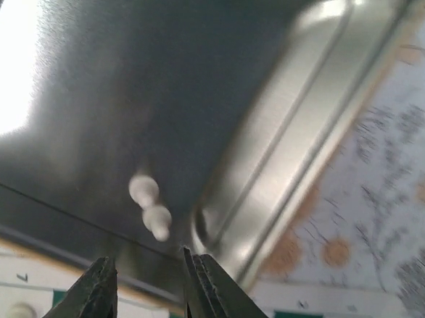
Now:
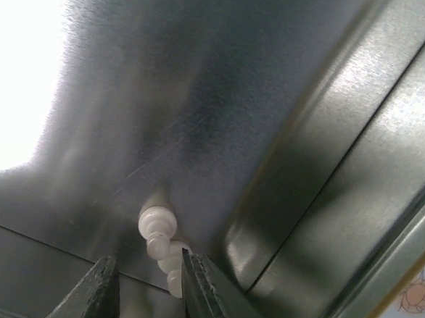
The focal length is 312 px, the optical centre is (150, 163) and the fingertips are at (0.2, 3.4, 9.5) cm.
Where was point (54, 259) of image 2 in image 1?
[60, 219]
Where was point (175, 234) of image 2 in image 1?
[158, 197]
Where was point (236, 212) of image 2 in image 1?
[204, 189]
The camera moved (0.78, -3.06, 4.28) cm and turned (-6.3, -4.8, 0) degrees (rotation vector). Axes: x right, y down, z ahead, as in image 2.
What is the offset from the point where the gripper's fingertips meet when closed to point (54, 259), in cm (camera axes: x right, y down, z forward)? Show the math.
Match in image 1: (60, 219)
Lens distortion: small
With the camera's turn undone = (60, 219) rotated by (6.3, 4.8, 0) degrees = (89, 183)
Disparity in y = 183 - 259 = -76 px
Pixels from centre = 183 - 163 = 20 px
Depth = (focal length * move down - pixels from centre * move ahead) / disparity = (312 * (-3.06) - 20 * 4.28) / (-76) = (-954.72 - 85.6) / (-76) = -1040.32 / (-76) = 13.7 cm
Right of the camera = (x - centre x) * depth / focal length = (54 - 150) * 13.7 / 312 = -4.2 cm
Down from the camera = (y - centre y) * depth / focal length = (259 - 163) * 13.7 / 312 = 4.2 cm
Offset = (right, down, depth) - fingertips = (-4.2, 4.2, 13.7) - (0.2, 3.4, 9.5) = (-4.4, 0.8, 4.2) cm
Is that point where the fingertips would close? no
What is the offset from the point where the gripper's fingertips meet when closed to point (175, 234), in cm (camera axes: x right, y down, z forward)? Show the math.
Match in image 1: (158, 197)
Lens distortion: small
With the camera's turn undone = (158, 197) rotated by (6.3, 4.8, 0) degrees = (184, 163)
Disparity in y = 163 - 234 = -71 px
Pixels from centre = 163 - 163 = 0 px
Depth = (focal length * move down - pixels from centre * move ahead) / disparity = (312 * (-3.06) - 0 * 4.28) / (-71) = (-954.72 - 0) / (-71) = -954.72 / (-71) = 13.4 cm
Right of the camera = (x - centre x) * depth / focal length = (175 - 150) * 13.4 / 312 = 1.1 cm
Down from the camera = (y - centre y) * depth / focal length = (234 - 163) * 13.4 / 312 = 3.0 cm
Offset = (right, down, depth) - fingertips = (1.1, 3.0, 13.4) - (0.2, 3.4, 9.5) = (0.9, -0.4, 3.9) cm
Is that point where the fingertips would close? no
